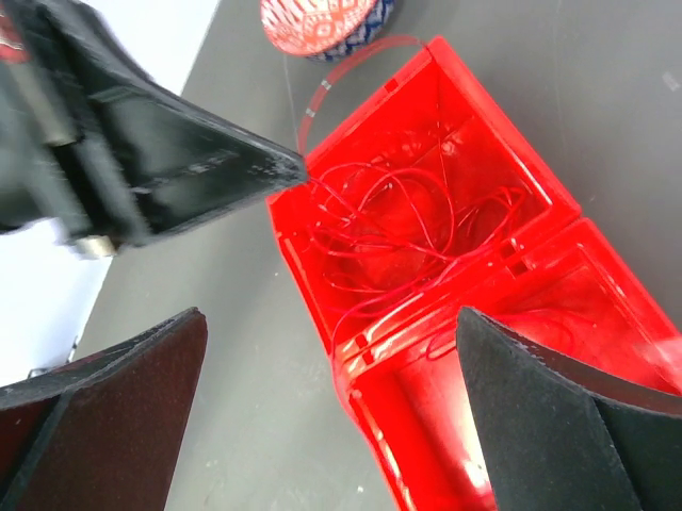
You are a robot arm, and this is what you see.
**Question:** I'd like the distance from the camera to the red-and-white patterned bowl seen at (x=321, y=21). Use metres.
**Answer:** approximately 0.346 meters

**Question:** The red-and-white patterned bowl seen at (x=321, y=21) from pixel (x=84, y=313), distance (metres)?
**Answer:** approximately 0.475 meters

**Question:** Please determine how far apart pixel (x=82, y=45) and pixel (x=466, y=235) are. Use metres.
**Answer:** approximately 0.226 meters

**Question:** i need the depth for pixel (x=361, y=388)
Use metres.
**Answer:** approximately 0.264 meters

